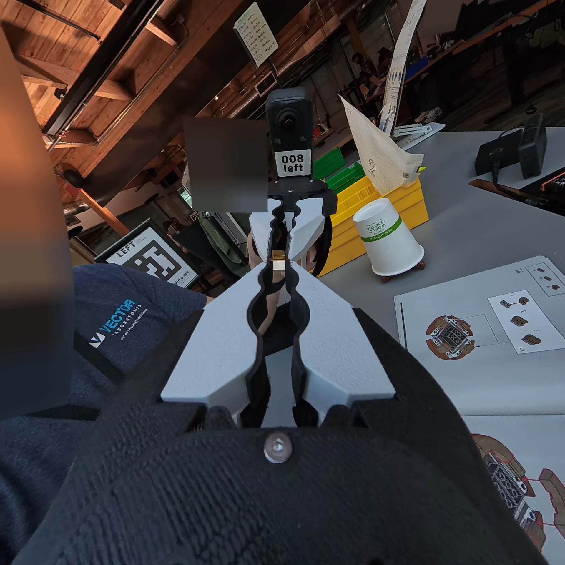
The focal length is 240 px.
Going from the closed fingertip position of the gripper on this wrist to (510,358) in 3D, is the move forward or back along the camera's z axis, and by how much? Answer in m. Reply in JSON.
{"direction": "forward", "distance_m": 0.073}

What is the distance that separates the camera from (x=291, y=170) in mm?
272

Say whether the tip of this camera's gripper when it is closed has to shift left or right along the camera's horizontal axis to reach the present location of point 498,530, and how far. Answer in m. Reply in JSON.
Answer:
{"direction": "right", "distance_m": 0.040}

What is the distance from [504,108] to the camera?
96.23 inches

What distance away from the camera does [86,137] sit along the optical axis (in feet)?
14.950

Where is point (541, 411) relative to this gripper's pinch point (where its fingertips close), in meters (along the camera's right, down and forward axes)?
(0.214, 0.119, 0.041)

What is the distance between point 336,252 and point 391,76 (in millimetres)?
922

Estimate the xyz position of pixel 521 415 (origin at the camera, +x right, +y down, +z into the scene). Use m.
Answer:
(0.202, 0.113, 0.200)

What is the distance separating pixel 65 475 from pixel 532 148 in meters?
0.766

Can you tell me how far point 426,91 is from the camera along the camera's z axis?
3503 millimetres

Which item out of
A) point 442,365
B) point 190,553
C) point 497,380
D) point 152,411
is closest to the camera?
point 190,553

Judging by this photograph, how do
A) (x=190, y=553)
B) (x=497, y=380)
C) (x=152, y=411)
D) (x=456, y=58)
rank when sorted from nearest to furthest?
1. (x=190, y=553)
2. (x=152, y=411)
3. (x=497, y=380)
4. (x=456, y=58)

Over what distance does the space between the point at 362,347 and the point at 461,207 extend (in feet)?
1.744

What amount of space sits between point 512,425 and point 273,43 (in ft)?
9.166

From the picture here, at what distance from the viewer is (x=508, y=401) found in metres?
0.207

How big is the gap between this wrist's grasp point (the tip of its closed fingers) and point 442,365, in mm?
232

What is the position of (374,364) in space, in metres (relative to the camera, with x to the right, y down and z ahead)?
(0.028, 0.025, 0.072)

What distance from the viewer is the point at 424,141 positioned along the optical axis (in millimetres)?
941

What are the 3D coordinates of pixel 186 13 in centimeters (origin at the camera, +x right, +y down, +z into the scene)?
(-153.5, -429.4, 378.6)

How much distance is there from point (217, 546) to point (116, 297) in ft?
1.474

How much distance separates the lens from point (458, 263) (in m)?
0.364

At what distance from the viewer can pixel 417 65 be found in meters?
3.124

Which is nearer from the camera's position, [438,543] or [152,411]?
[438,543]

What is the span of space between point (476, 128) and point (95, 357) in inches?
141.18

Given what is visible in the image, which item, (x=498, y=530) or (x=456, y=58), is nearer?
(x=498, y=530)

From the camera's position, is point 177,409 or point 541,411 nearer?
point 177,409

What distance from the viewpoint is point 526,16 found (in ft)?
4.992
